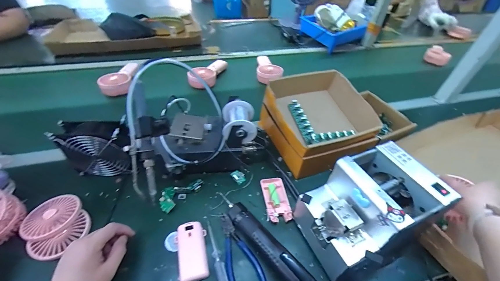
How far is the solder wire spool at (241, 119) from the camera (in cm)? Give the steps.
Edges: (241, 100), (241, 144)
Actual size: about 9.2 cm
Size in pixels = 144 - 100 = 44 px
Focal length: about 230 px
Distance from the camera = focal length * actual size / size in pixels = 230 * 9.2 / 44 = 48.1 cm
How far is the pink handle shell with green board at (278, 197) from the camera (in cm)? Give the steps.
Edges: (276, 177), (286, 222)
Actual size: about 9.4 cm
Size in pixels = sqrt((286 - 276)^2 + (222 - 177)^2) = 46 px
Distance from the camera = focal length * actual size / size in pixels = 230 * 9.4 / 46 = 47.0 cm
